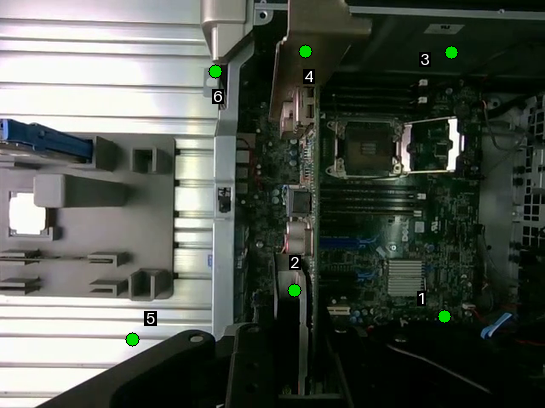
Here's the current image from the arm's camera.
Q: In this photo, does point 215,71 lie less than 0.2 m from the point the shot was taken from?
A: Nope.
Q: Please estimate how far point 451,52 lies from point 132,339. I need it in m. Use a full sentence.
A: Point 132,339 lies at a distance from point 451,52 of about 0.503 m.
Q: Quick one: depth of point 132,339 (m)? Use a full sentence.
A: The photo places point 132,339 at a depth of 0.431 m.
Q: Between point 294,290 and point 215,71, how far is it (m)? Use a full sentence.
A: Measured in 3D, the distance from point 215,71 to point 294,290 is 0.210 m.
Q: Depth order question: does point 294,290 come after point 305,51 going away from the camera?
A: Yep.
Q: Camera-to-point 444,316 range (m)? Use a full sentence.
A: The photo places point 444,316 at a depth of 0.416 m.
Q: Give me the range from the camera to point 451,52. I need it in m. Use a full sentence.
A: The camera sees point 451,52 at a depth of 0.346 m.
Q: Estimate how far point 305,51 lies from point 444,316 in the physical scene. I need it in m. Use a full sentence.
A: The distance of point 444,316 from point 305,51 is about 0.414 m.
